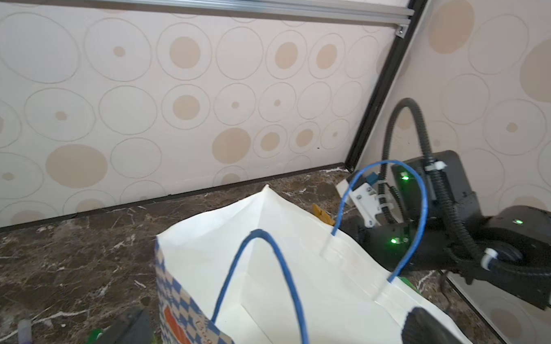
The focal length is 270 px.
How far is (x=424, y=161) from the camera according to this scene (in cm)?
29.6

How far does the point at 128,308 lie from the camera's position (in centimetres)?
48.0

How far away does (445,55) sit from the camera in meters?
0.635

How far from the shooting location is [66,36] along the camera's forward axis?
0.437 meters

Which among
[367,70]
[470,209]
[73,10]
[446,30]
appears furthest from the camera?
[367,70]

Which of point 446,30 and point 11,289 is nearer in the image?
point 11,289

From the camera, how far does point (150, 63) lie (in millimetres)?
514

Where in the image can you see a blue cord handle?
[305, 342]

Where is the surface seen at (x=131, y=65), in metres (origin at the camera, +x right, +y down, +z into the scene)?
(-0.266, -0.184, 0.503)

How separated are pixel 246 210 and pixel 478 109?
56.3 cm

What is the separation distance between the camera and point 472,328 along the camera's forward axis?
56.0cm

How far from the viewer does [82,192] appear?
60.8 centimetres

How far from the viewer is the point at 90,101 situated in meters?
0.510

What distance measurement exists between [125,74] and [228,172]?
343 mm

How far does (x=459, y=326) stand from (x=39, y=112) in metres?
0.890

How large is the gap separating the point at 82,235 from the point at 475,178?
0.861 m

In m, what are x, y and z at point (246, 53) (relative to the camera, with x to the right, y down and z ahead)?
(-0.061, -0.237, 0.580)

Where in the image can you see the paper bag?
[332, 296]

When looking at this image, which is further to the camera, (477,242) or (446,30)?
(446,30)
